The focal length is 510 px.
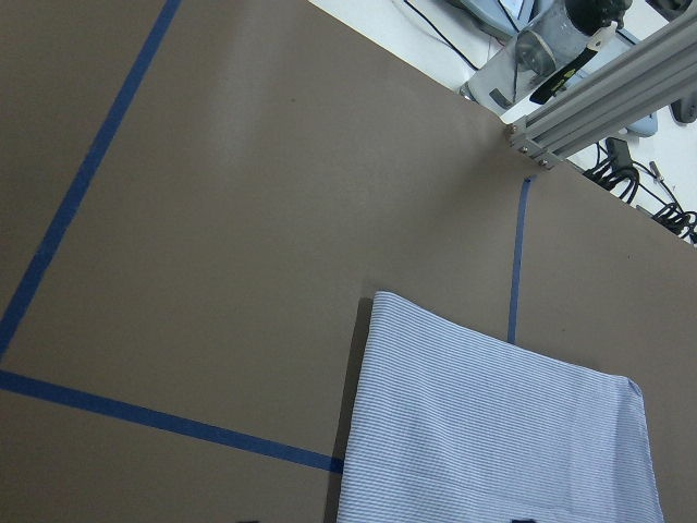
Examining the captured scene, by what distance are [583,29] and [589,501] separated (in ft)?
1.629

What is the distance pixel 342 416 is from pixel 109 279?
19.6cm

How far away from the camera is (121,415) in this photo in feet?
1.043

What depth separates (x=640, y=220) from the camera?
675 millimetres

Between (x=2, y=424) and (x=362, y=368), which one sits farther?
(x=362, y=368)

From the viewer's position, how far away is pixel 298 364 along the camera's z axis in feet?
1.263

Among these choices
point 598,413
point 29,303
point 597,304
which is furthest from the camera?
point 597,304

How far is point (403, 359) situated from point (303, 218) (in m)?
0.145

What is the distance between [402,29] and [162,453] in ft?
2.023

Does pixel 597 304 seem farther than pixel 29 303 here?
Yes

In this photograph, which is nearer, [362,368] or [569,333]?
[362,368]

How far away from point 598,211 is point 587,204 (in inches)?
0.81

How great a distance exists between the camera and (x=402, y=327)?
436 millimetres

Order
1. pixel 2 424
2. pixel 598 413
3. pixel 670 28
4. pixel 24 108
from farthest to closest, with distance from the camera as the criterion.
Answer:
1. pixel 598 413
2. pixel 670 28
3. pixel 24 108
4. pixel 2 424

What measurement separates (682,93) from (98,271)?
51.6cm

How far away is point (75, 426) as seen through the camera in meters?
0.304

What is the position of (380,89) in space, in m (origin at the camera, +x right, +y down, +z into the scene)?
(0.032, -0.175, 0.507)

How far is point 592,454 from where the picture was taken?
504 millimetres

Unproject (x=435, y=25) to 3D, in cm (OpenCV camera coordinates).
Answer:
(12.6, -34.9, 74.0)

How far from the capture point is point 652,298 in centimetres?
63.9

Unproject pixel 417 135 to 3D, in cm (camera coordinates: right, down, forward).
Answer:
(7.0, -13.1, 51.4)

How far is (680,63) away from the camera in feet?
1.435

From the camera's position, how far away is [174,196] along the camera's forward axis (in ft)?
1.227
